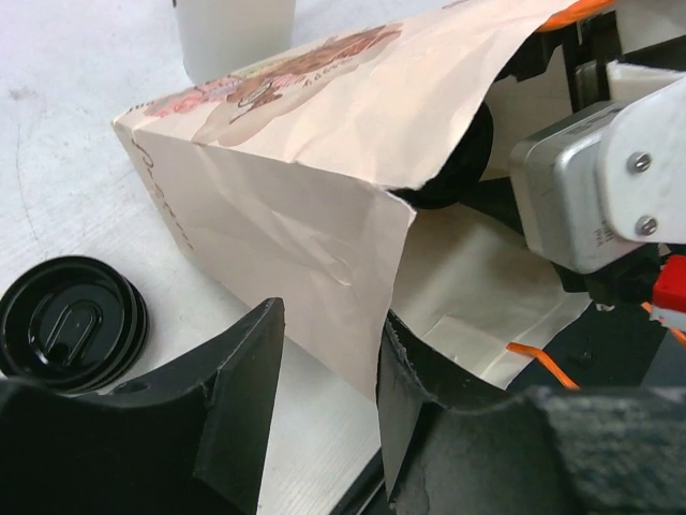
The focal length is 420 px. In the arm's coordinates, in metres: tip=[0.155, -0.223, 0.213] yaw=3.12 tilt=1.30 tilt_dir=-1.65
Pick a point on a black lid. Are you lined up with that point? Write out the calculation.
Black lid: pixel (72, 315)
Where the gripper would land if it went straight down: (281, 383)
Error right in the image ≈ -0.149 m
Error up in the image ≈ 0.034 m
Image right, in the arm's axes = (cos(yaw), sin(yaw)) = (cos(3.12), sin(3.12)) = (-1.000, 0.022)
Image up, in the arm's axes = (-sin(yaw), cos(yaw)) = (-0.022, -1.000)
Move = error right × image right + error up × image up = -0.149 × (-1.000, 0.022) + 0.034 × (-0.022, -1.000) = (0.148, -0.037) m
Target = tip + move = (0.155, -0.223) + (0.148, -0.037) = (0.303, -0.260) m
Length of the move = √(0.148² + (-0.037)²) = 0.153 m
Lined up (within 0.02 m)? 0.153 ≥ 0.02, so no
